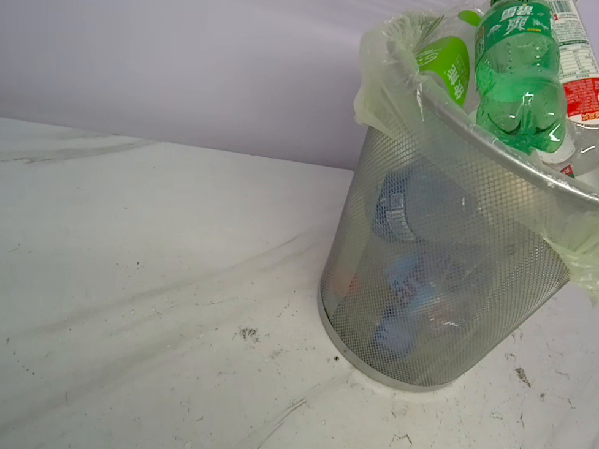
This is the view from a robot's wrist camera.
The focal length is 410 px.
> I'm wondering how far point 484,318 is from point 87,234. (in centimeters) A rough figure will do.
42 cm
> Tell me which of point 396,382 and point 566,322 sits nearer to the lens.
point 396,382
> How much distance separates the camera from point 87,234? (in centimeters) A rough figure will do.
49 cm
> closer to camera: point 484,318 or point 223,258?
point 484,318
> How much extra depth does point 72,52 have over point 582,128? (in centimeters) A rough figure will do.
26 cm
